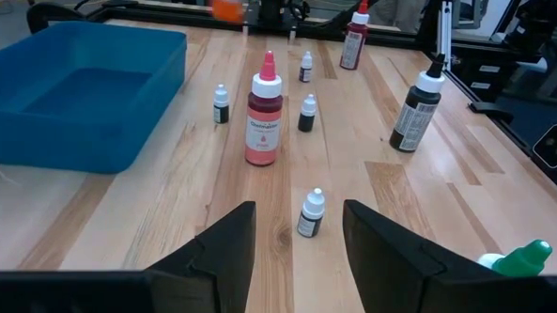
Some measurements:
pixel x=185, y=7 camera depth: 74.5 cm
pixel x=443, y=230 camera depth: 29.5 cm
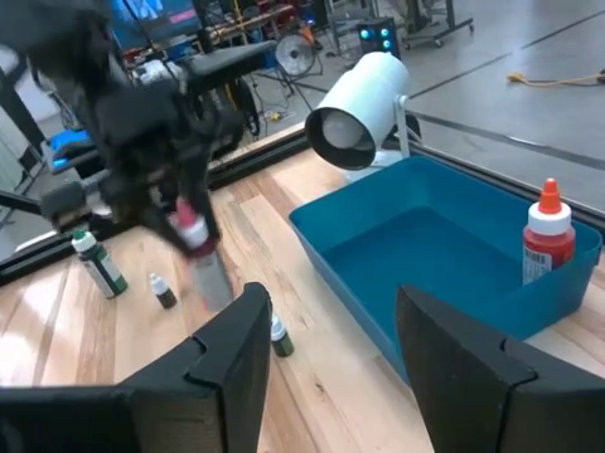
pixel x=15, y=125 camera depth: 422.2 cm
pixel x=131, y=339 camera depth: 48.6 cm
